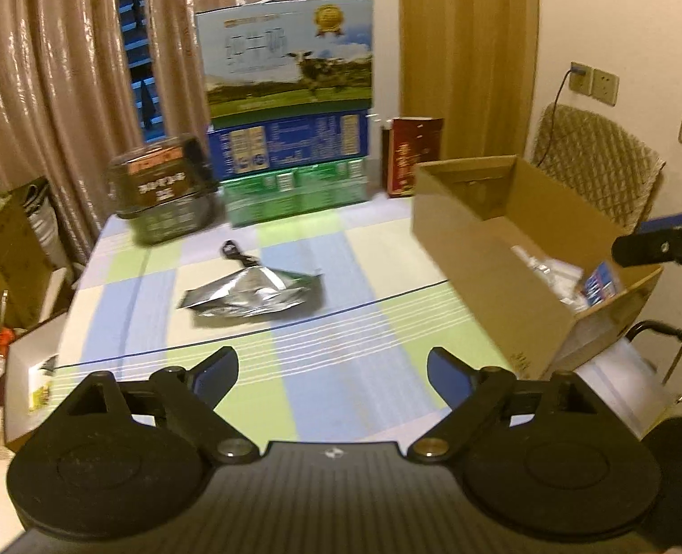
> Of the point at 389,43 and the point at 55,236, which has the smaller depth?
the point at 389,43
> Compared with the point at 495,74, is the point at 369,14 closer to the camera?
yes
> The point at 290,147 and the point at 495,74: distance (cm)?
67.3 cm
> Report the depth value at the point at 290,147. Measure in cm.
53.2 cm
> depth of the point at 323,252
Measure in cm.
52.9 cm
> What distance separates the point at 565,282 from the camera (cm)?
36.3 cm
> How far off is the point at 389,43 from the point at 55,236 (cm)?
151.1 cm
